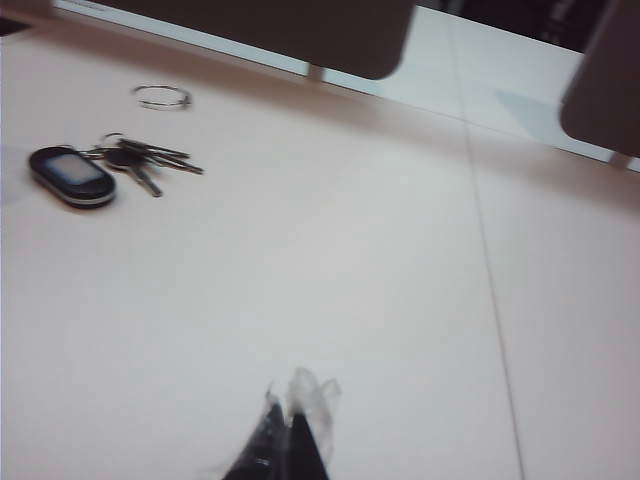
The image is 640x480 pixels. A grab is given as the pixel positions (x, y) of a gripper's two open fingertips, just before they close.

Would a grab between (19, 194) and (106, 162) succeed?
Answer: Yes

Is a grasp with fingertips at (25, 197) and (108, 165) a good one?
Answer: Yes

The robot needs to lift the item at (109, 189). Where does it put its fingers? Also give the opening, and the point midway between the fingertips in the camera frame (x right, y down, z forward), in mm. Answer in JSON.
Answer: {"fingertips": [[31, 196], [109, 169]], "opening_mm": 57, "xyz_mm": [-178, -41, 317]}

